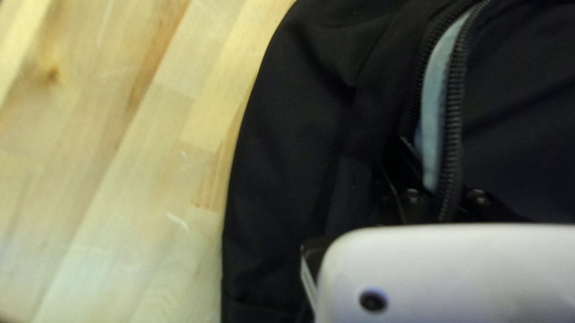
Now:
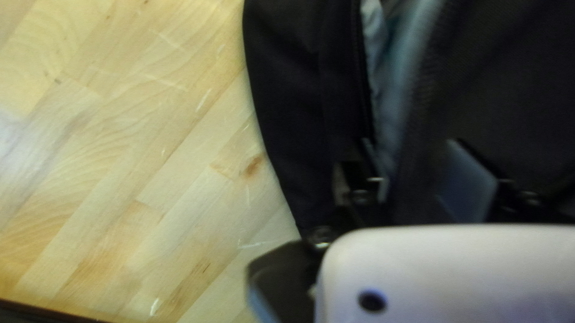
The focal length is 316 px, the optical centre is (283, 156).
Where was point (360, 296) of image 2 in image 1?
on the gripper
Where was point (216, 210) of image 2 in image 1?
out of view
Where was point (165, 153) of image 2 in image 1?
out of view
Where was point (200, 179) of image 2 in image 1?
out of view
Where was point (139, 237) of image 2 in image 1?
out of view
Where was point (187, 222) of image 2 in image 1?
out of view
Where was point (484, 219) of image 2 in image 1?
on the gripper
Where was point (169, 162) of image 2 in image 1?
out of view
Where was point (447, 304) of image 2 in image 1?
on the gripper
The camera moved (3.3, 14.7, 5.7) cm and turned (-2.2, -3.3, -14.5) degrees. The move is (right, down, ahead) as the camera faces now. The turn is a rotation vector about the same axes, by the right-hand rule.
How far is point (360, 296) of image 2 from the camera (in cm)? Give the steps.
Same point in image 1: it moves with the camera, so can't triangulate
Depth ≈ 6.7 cm
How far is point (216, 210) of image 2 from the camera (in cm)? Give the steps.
Same point in image 1: out of view, so can't triangulate
Depth ≈ 27.3 cm
